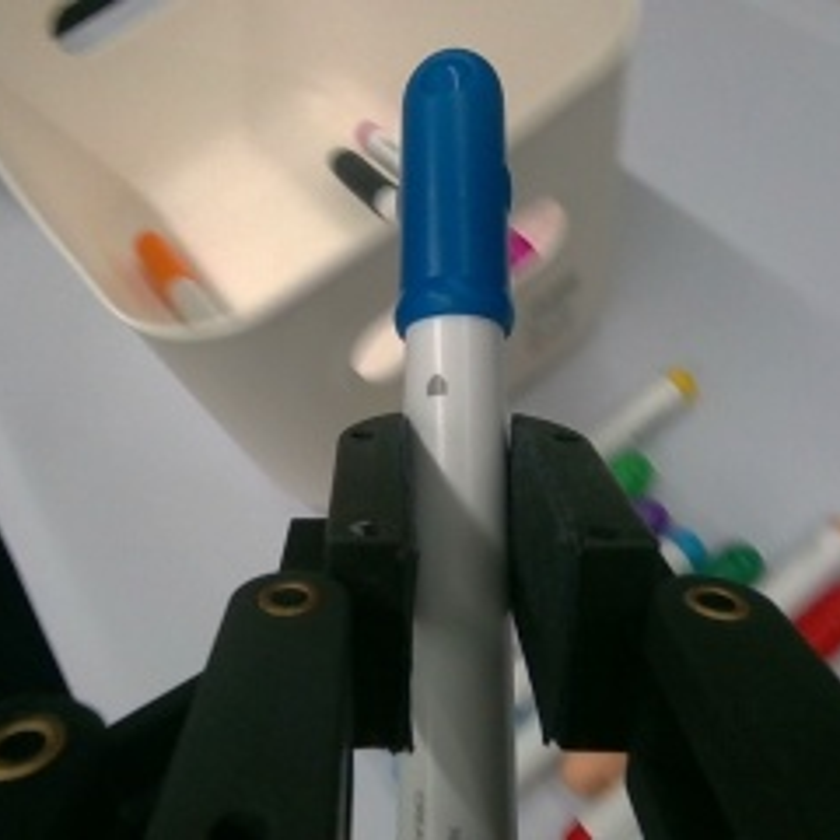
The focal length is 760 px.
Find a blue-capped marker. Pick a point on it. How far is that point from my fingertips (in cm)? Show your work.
Where the fingertips would meet: at (441, 465), depth ≈ 11.2 cm
Blue-capped marker: at (453, 229), depth ≈ 11.7 cm
Ahead = object depth - fingertip depth = 11.7 - 11.2 = 0.5 cm
Right of the fingertips ≈ 0.2 cm
Down from the fingertips ≈ -3.6 cm
Total distance = √(ahead² + right² + down²) = √(0.5² + 0.2² + (-3.6)²) = 3.6 cm
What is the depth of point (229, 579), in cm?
31.9
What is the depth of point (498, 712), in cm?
9.0
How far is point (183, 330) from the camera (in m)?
0.191
